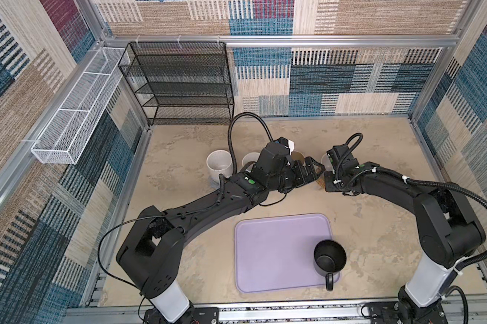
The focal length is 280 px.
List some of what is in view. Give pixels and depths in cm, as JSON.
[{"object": "black mug", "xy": [330, 256], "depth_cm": 83.8}, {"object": "black wire shelf rack", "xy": [173, 83], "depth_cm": 111.5}]
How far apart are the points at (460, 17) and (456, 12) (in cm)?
2.0
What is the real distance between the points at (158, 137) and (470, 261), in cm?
109.9
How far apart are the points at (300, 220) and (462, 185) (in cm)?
58.1
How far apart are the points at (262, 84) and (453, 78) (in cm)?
69.8
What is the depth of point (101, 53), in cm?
91.0
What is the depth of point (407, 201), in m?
0.560
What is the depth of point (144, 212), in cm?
47.6
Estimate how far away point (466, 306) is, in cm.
72.1
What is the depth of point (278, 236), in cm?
90.0
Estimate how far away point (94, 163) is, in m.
0.907
